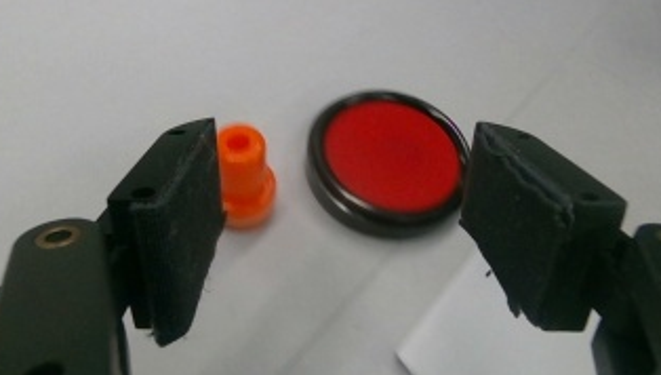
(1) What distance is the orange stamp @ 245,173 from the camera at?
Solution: 15.0 centimetres
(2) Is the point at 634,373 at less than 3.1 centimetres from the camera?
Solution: No
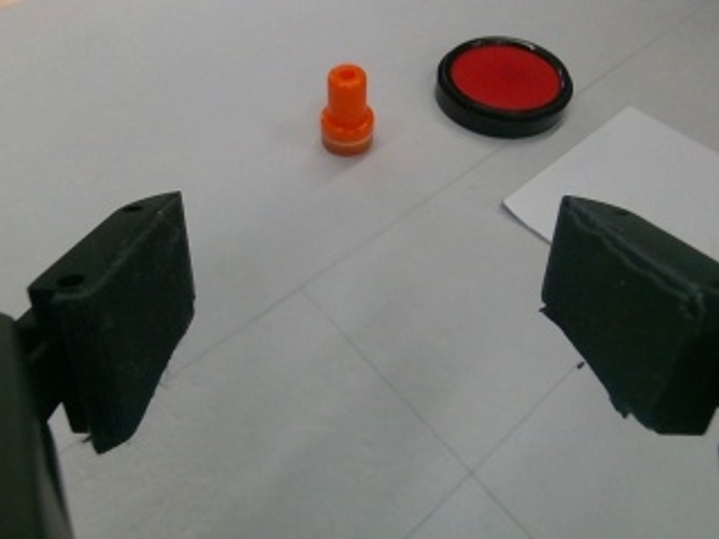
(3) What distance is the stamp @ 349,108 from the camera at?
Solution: 21.7 centimetres
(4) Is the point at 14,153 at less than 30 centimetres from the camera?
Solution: Yes
